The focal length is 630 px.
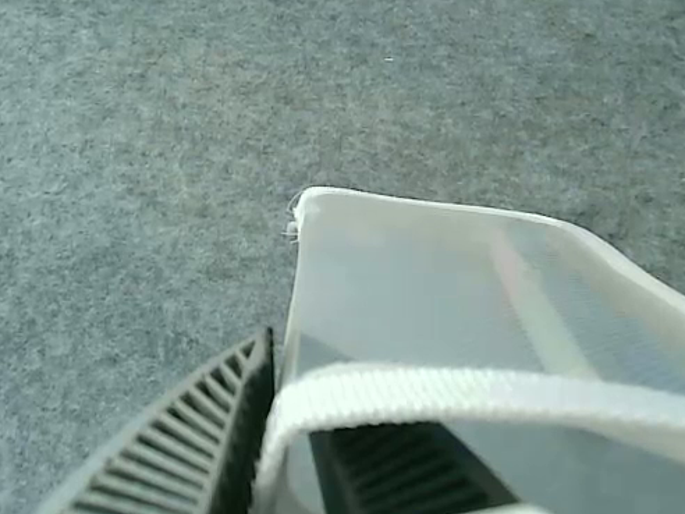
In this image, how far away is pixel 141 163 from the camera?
32.1 centimetres

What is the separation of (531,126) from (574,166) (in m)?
0.031

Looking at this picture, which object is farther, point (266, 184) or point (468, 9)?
point (468, 9)

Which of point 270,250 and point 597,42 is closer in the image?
point 270,250

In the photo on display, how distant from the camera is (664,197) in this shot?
0.305m

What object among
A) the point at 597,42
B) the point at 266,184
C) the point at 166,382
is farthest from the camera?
the point at 597,42

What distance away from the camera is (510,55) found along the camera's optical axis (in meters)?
0.350

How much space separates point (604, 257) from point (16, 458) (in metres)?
0.264

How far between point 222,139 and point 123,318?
0.348 feet

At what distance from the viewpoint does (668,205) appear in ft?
0.991

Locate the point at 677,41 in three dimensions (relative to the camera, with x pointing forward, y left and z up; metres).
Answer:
(0.353, -0.188, 0.121)

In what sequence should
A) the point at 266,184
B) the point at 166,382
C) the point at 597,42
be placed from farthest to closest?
1. the point at 597,42
2. the point at 266,184
3. the point at 166,382

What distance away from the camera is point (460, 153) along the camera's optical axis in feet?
1.046

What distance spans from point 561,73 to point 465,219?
0.116 metres

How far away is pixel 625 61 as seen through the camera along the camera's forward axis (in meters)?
0.346

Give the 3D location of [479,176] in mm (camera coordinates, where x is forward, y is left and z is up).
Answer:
(312, -68, 40)

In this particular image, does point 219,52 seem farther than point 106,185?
Yes

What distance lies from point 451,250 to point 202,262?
11.5cm

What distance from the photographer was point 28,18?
373 mm

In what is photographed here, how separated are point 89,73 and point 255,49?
93 millimetres

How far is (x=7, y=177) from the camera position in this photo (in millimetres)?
318

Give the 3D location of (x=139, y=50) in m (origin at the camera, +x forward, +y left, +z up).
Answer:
(0.359, 0.116, 0.118)

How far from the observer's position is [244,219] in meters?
0.303
